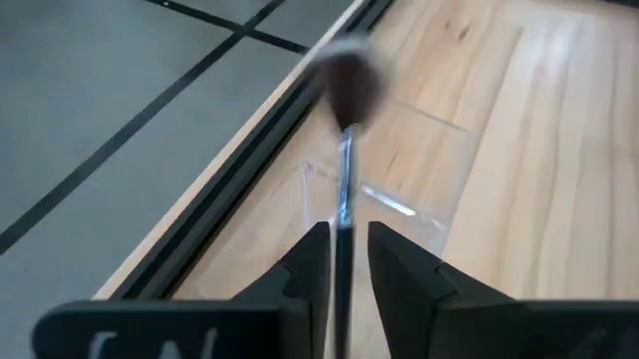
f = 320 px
Query: In the approach direction, what's the distance between the fingertips and the makeup brush at pixel (349, 73)? Tell me briefly.
Result: 2.5 centimetres along the approach axis.
Query: Shift the hand to face the makeup brush at pixel (349, 73): how much over and up or down? Reply in plain English.
Result: Needs 0.0 centimetres to the left and 5.3 centimetres up to point at the makeup brush at pixel (349, 73).
